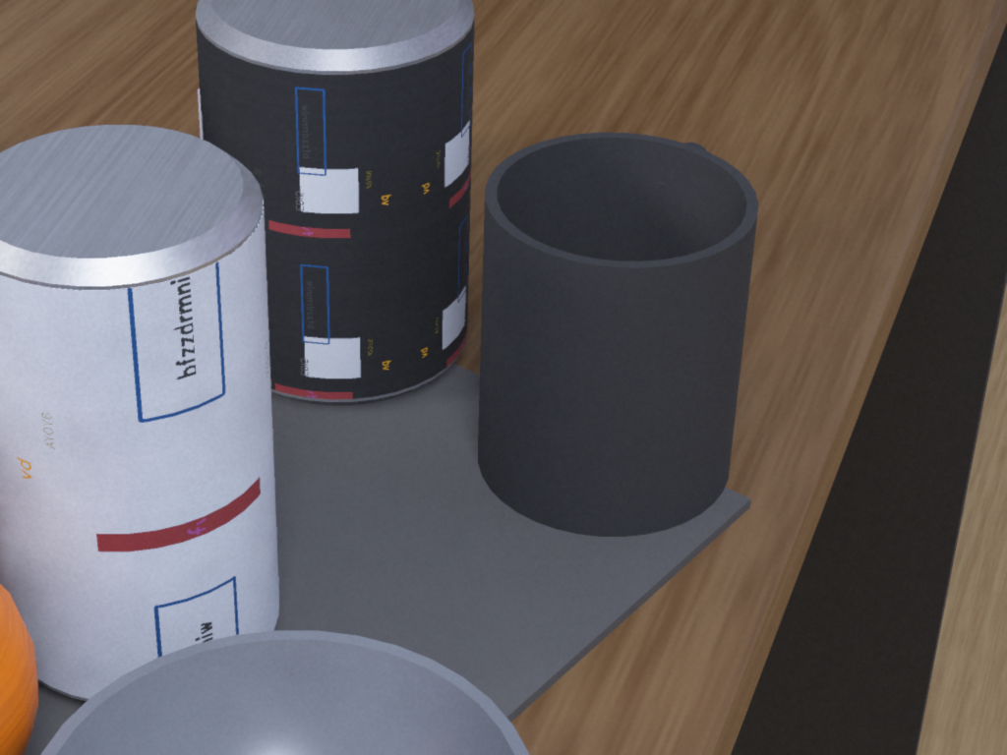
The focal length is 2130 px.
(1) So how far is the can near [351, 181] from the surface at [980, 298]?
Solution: 26.5 in
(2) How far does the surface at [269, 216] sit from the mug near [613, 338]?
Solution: 4.1 in
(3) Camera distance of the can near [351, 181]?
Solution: 21.8 in
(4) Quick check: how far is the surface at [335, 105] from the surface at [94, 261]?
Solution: 5.1 in
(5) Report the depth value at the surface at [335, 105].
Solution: 21.3 in
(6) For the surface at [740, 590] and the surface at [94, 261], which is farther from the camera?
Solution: The surface at [740, 590]
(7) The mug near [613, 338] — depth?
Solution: 20.4 in
